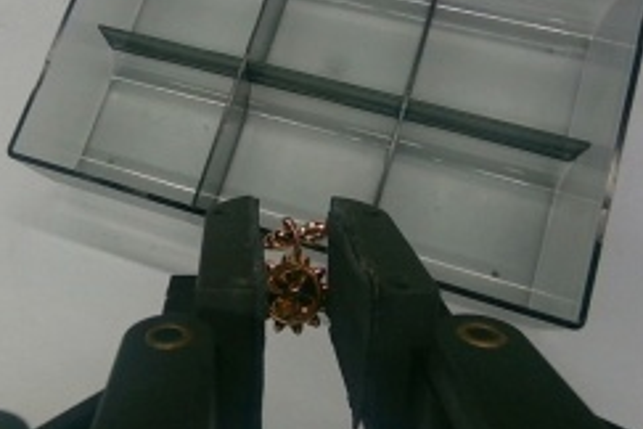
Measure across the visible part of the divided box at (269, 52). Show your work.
Real size ≈ 18.1 cm
Edges: (62, 18), (629, 113)
Apparent size = √((629 - 62)² + (113 - 18)²) = 575 px
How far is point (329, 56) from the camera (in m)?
0.224
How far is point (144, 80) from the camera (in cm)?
23.3
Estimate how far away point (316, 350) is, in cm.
20.2
